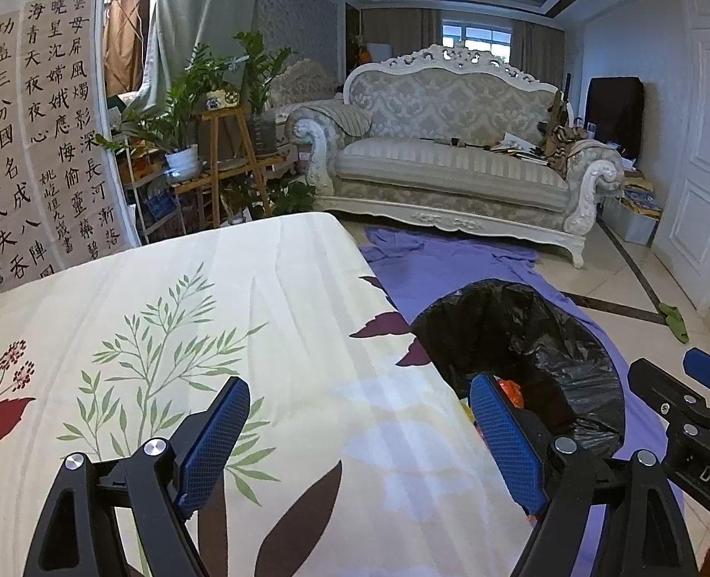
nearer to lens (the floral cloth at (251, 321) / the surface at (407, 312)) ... The floral cloth at (251, 321)
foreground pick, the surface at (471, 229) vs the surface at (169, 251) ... The surface at (169, 251)
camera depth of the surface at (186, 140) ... 118 cm
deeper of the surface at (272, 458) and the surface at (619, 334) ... The surface at (619, 334)
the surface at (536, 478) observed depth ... 6 cm
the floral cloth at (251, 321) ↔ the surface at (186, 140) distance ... 133 cm
